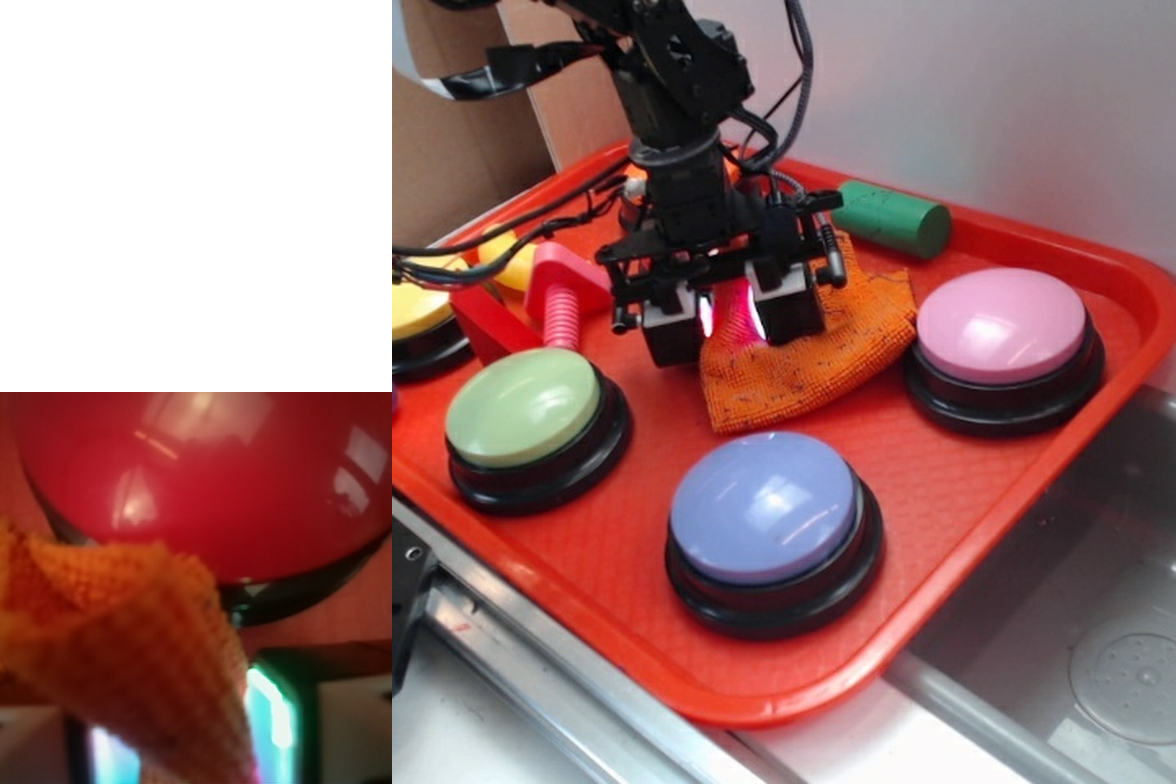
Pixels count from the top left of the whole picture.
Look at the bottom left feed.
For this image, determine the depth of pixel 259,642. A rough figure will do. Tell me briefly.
Its depth is about 3in.
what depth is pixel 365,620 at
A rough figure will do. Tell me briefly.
3in, roughly.
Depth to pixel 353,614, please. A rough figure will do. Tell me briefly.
Around 3in.
